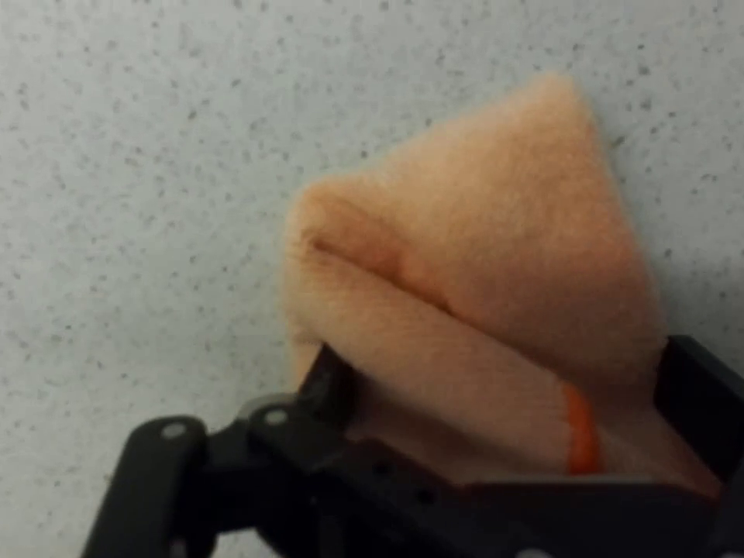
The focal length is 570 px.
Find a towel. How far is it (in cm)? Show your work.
Location: (468, 281)
Edge pixels: (359, 377), (650, 277)
Span in pixels = √((650 − 359)² + (377 − 277)²) = 308 px
Actual span ≈ 8.0 cm
Distance = focal length × actual span / span in pixels = 570 × 8.0 / 308 = 14.8 cm
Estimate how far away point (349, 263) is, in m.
0.146
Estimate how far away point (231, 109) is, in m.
0.141
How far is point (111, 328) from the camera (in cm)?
15.9
